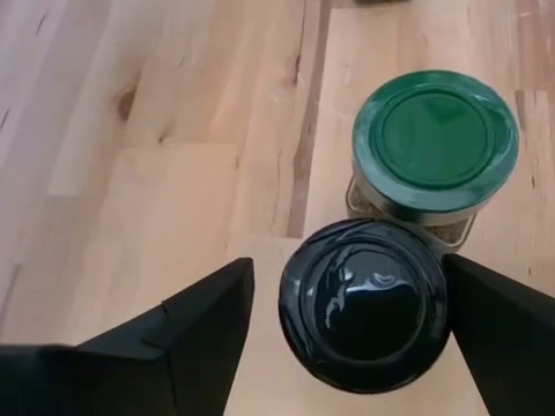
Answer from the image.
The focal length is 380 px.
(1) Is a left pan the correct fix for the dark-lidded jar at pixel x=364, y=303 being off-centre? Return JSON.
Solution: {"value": "no"}
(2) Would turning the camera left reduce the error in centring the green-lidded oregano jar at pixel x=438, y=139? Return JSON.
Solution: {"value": "no"}
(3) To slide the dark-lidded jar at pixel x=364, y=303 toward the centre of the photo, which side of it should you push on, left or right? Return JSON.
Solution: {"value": "right"}
